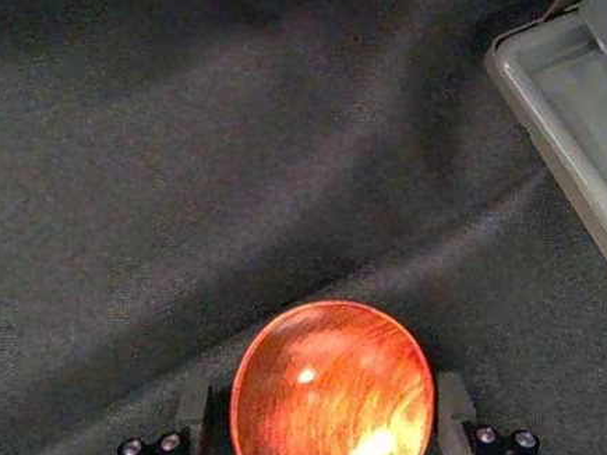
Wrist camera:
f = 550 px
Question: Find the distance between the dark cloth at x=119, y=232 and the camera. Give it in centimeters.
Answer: 20.7 cm.

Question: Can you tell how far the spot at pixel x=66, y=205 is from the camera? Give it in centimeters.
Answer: 20.8 cm.

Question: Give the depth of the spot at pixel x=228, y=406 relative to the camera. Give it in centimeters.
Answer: 19.1 cm.

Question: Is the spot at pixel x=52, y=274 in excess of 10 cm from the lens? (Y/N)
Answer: Y.

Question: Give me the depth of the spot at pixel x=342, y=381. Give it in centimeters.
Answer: 18.4 cm.

